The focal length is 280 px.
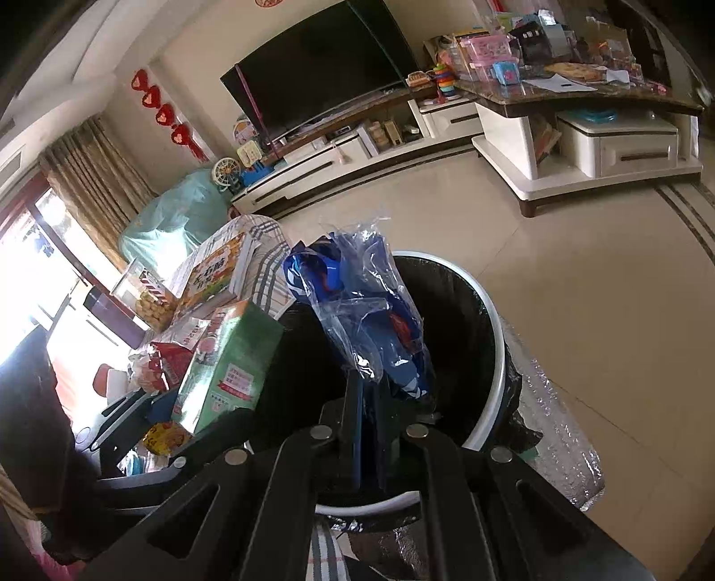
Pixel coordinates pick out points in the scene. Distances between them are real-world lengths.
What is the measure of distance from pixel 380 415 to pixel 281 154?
1873 mm

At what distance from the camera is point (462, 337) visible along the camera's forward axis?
0.209 meters

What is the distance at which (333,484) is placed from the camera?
0.069m

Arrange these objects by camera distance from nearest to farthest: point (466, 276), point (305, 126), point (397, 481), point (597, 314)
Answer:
1. point (397, 481)
2. point (466, 276)
3. point (597, 314)
4. point (305, 126)

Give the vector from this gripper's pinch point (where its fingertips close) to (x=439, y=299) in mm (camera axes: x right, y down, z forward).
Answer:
(59, -42, 81)

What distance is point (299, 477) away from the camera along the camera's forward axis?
6.2 centimetres

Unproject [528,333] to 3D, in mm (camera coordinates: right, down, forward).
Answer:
(414, 69, 599)

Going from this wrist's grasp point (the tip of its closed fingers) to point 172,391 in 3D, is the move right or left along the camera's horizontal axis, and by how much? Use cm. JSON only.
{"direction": "left", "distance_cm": 15.3}

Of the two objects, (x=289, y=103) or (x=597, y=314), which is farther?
(x=289, y=103)

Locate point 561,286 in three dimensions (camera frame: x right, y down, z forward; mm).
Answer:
(547, -54, 618)

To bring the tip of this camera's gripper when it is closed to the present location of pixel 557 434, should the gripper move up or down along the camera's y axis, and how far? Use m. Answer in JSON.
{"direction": "down", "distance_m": 0.147}

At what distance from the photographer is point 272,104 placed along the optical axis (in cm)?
135.9

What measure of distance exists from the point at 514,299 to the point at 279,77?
1.772 m

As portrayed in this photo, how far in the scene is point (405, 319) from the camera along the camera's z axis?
139mm

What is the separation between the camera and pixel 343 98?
134.5cm

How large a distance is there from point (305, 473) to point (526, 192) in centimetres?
97.8

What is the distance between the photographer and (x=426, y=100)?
121.4cm

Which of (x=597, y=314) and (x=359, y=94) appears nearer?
(x=597, y=314)

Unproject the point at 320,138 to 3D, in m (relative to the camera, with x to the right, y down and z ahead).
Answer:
(-0.270, -1.040, 1.471)

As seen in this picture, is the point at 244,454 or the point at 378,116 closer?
the point at 244,454

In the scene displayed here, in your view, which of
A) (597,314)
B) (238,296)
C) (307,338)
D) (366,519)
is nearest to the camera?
(366,519)

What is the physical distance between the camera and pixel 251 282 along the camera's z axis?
0.356 meters

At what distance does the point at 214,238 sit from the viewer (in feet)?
2.027

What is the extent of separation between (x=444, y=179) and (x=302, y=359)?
50.77 inches

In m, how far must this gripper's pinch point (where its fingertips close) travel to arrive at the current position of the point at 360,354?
0.014

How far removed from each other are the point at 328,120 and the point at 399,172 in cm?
56.5

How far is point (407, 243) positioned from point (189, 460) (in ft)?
3.390
